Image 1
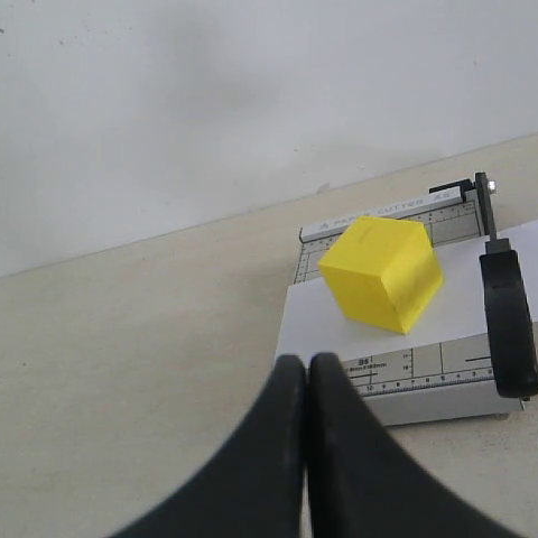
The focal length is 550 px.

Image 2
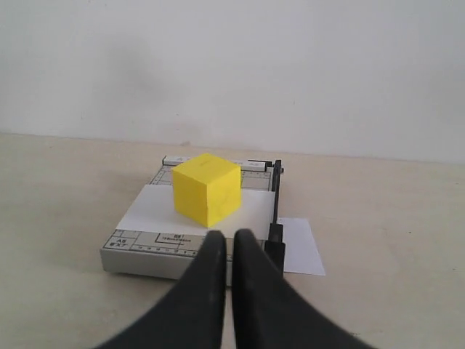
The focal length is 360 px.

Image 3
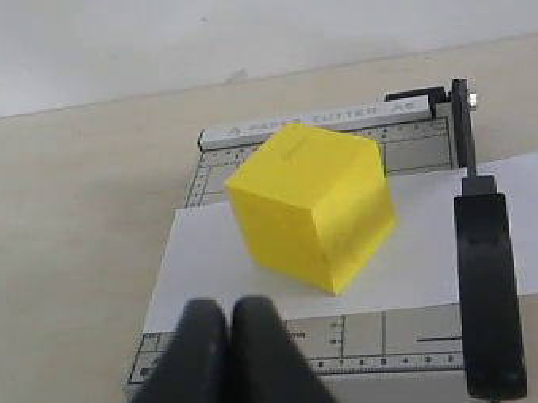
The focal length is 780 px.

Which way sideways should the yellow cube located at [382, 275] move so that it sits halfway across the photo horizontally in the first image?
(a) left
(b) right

a

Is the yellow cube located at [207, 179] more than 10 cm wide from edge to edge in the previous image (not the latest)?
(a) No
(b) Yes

a

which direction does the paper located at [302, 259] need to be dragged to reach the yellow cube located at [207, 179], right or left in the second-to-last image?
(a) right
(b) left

b

